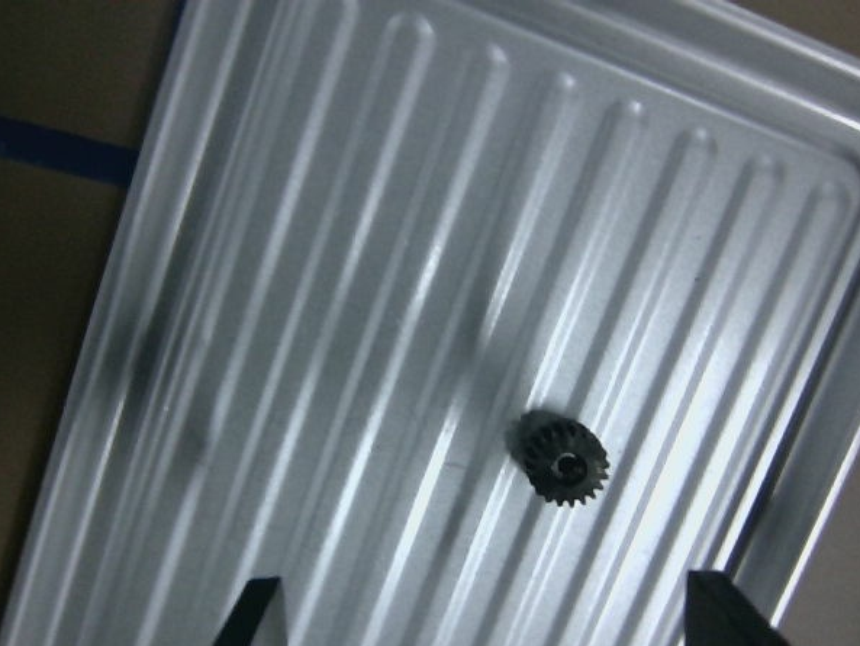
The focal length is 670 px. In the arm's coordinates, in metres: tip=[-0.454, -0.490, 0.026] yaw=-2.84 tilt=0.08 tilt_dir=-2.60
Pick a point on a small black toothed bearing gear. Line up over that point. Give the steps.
Small black toothed bearing gear: at (564, 460)
Where the gripper would land: (463, 539)
Gap right in the image ~ 0.026 m
Gap up in the image ~ 0.024 m
Image right, in the arm's axes = (cos(yaw), sin(yaw)) = (cos(-2.84), sin(-2.84)) = (-0.955, -0.297)
Image up, in the arm's axes = (-sin(yaw), cos(yaw)) = (0.297, -0.955)
Move = gap right * image right + gap up * image up = 0.026 * (-0.955, -0.297) + 0.024 * (0.297, -0.955) = (-0.018, -0.031) m
Goal = tip + move = (-0.454, -0.490) + (-0.018, -0.031) = (-0.472, -0.521) m
Length of the move = sqrt((-0.018)**2 + (-0.031)**2) = 0.036 m
Lined up to begin with (within 0.02 m)? 0.036 >= 0.02, so no
